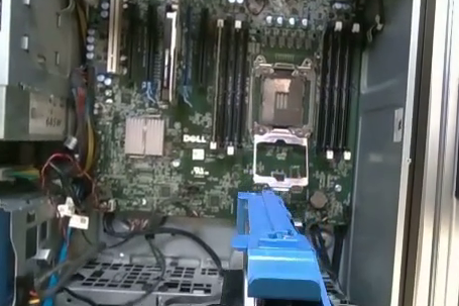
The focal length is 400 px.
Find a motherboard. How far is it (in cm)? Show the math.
Pixel: (223, 73)
Edge pixels: (96, 89), (355, 97)
Size in the image = sqrt((355 - 96)**2 + (97 - 89)**2) = 259 px
Physical size ~ 30.7 cm
Distance = focal length * physical size / size in the image = 400 * 30.7 / 259 = 47.4 cm
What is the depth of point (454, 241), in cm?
51.9
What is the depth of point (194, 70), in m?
0.47
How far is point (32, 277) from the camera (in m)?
0.34
